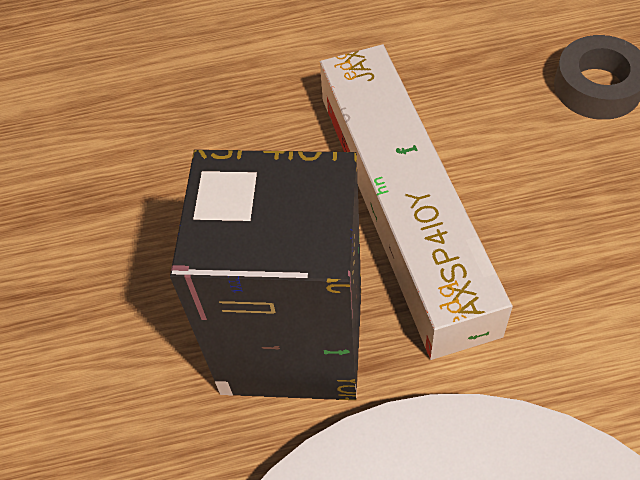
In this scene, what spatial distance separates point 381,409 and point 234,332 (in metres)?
0.089

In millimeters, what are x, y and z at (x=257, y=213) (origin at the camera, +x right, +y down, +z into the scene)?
(-26, -11, 343)

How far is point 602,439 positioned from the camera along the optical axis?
393mm

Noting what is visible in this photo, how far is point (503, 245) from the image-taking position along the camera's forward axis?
1.564ft

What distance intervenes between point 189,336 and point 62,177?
147mm

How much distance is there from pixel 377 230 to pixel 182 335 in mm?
128

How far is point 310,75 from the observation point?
55.8cm

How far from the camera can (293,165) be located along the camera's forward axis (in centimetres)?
35.5

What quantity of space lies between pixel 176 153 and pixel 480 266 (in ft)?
0.705

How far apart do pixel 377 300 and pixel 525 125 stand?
15.8 cm

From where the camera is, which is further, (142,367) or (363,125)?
(363,125)

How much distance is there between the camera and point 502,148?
51.5cm

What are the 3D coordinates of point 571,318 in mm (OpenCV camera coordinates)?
(138, 43, 449)

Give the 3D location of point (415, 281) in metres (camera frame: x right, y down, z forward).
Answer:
(0.049, 0.021, 0.424)

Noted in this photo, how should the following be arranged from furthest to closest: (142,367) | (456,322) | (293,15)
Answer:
(293,15), (142,367), (456,322)

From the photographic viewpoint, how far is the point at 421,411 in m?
0.407

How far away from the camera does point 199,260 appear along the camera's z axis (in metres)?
0.332

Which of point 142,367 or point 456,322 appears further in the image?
point 142,367

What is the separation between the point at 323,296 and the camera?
33.5 centimetres

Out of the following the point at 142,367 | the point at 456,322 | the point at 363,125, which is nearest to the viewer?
the point at 456,322

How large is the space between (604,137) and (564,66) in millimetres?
52

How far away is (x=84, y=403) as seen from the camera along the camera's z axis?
439mm

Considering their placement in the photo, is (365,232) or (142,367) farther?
(365,232)
